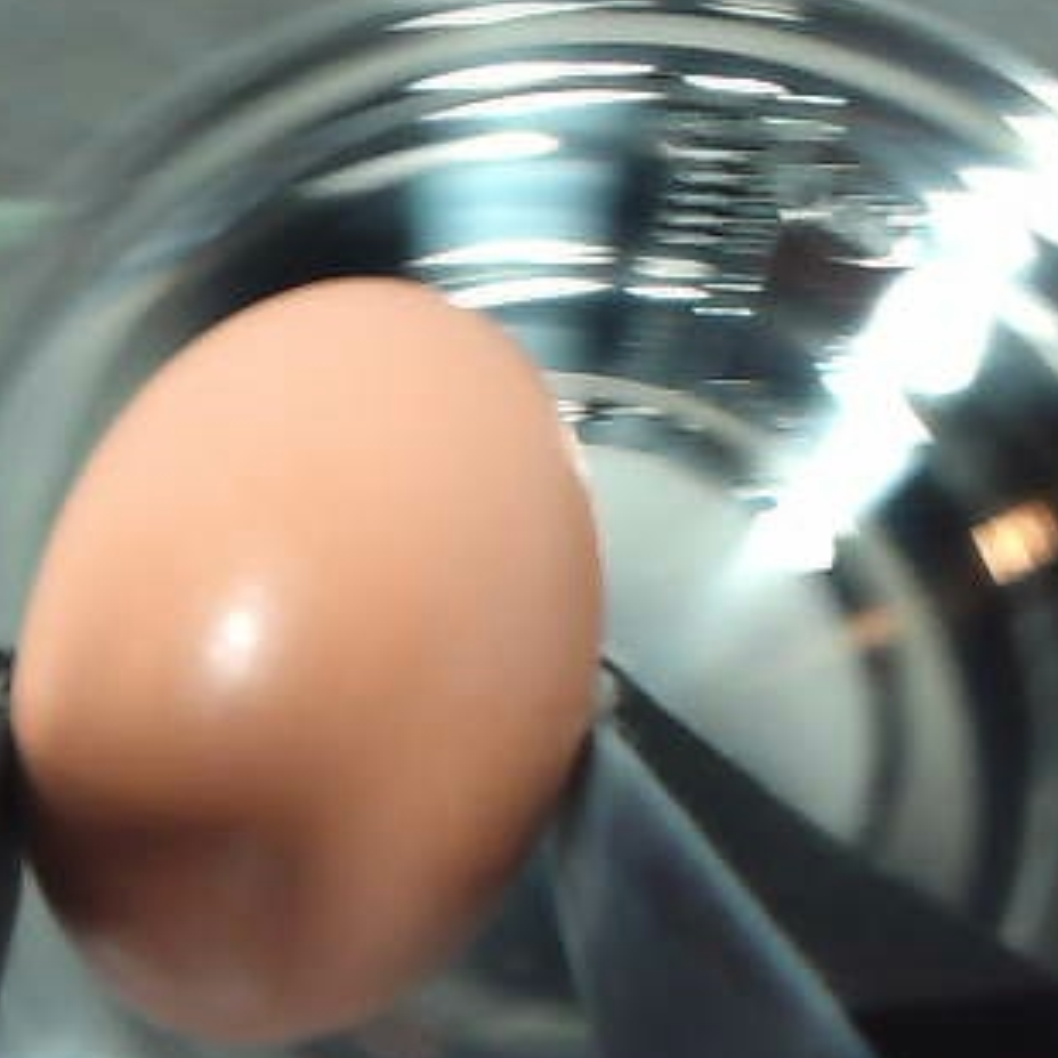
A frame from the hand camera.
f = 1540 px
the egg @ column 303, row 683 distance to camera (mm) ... 98
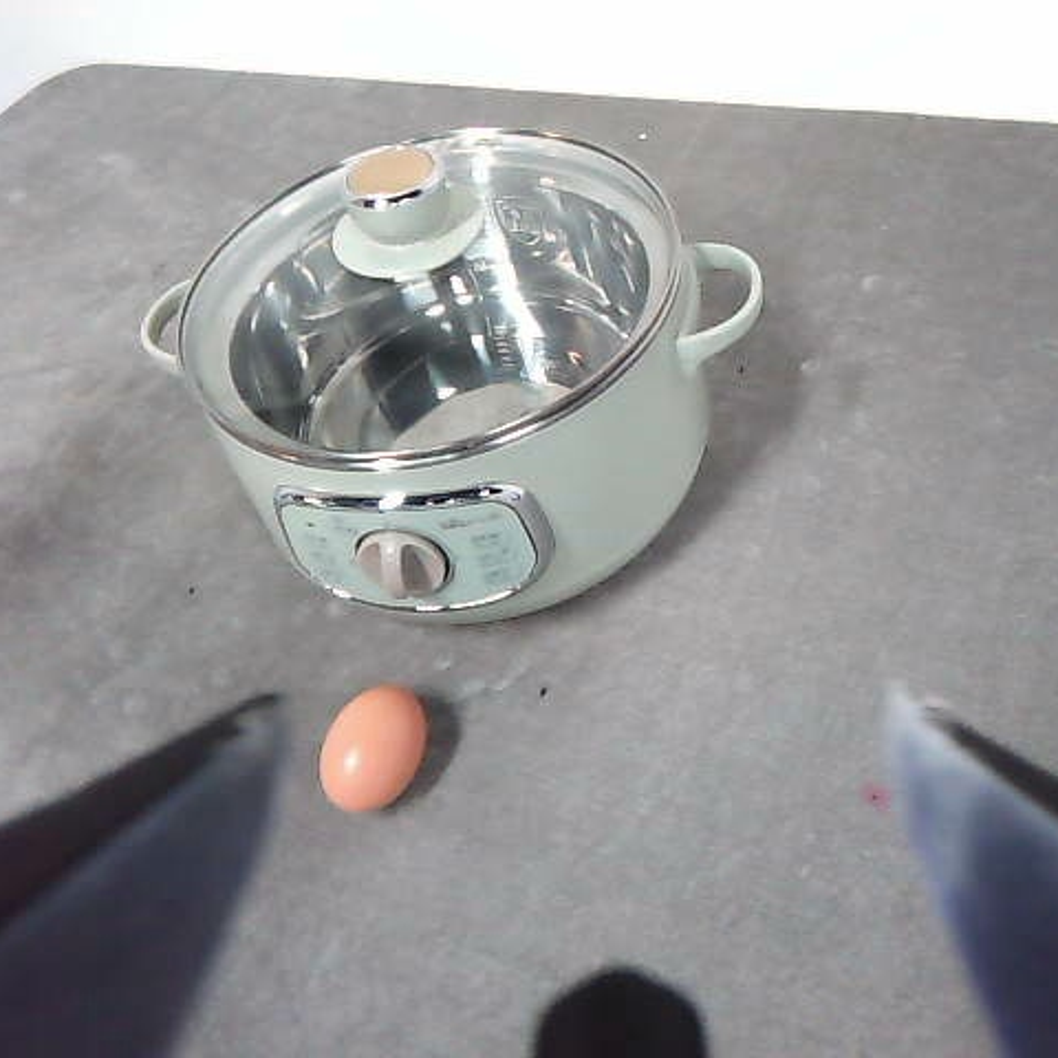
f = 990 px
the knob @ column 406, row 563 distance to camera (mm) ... 418
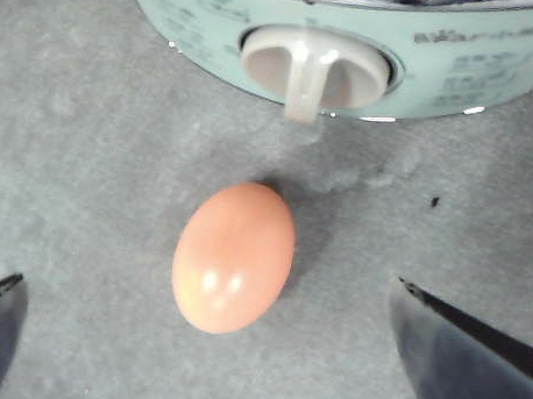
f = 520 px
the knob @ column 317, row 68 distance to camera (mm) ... 124
